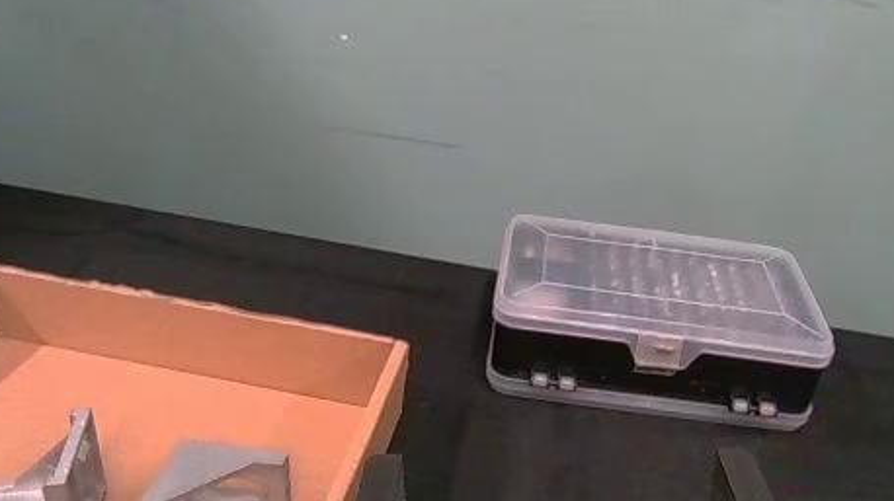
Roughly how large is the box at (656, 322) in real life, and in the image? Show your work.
Physical size ≈ 15.5 cm
Edges: (494, 301), (832, 345)
Size in pixels = √((832 − 494)² + (345 − 301)²) = 341 px
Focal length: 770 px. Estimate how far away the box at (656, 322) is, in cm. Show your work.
Distance from the camera = focal length × physical size / size in pixels = 770 × 15.5 / 341 = 35.0 cm
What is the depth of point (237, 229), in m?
0.46
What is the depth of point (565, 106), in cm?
68.3
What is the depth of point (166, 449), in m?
0.31
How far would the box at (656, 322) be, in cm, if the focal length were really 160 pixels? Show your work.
Distance from the camera = focal length × physical size / size in pixels = 160 × 15.5 / 341 = 7.3 cm
